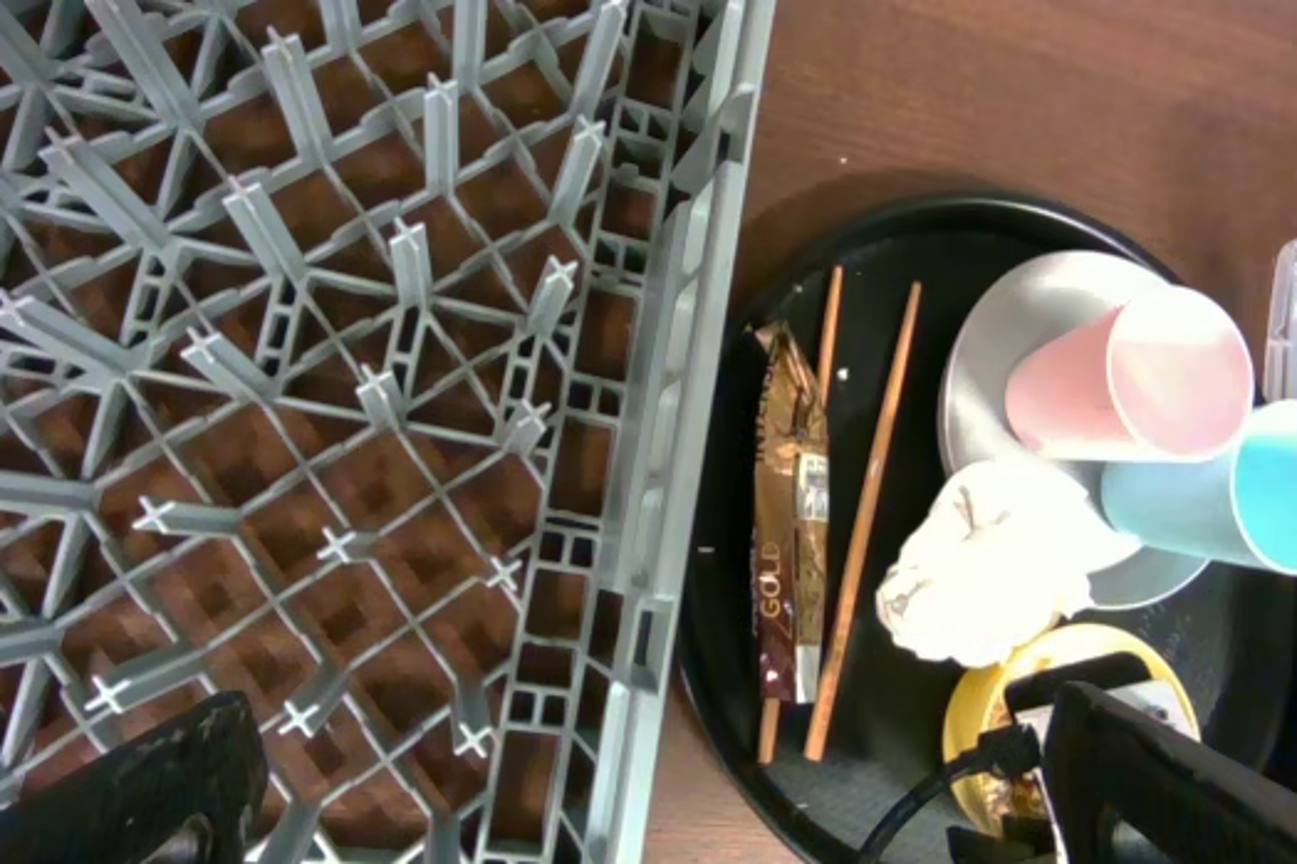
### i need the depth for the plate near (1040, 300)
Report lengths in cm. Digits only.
41.6

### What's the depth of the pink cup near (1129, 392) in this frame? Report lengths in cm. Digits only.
34.0

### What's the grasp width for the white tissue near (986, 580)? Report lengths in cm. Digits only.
10.8

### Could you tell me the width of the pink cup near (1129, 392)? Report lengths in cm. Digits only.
6.8

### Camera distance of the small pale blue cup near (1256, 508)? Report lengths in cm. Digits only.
36.6

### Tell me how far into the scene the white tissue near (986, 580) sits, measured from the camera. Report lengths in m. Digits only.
0.353

